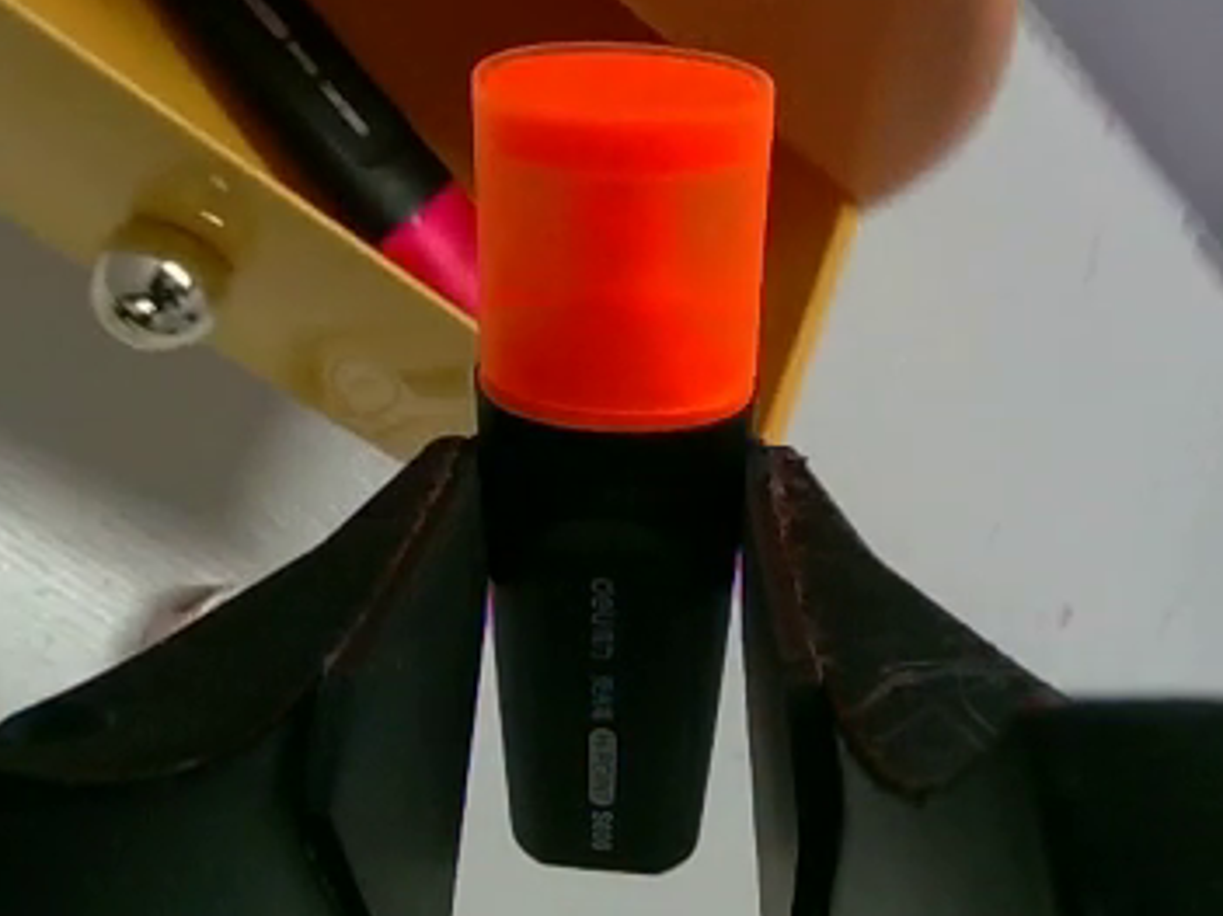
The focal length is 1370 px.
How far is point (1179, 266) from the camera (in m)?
0.681
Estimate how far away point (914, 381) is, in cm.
54.7
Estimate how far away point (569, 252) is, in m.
0.116
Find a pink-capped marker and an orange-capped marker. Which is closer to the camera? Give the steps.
Pink-capped marker: at (304, 102), depth ≈ 28.1 cm
Orange-capped marker: at (621, 235), depth ≈ 11.5 cm
Comparison: 11.5 < 28.1
Answer: orange-capped marker
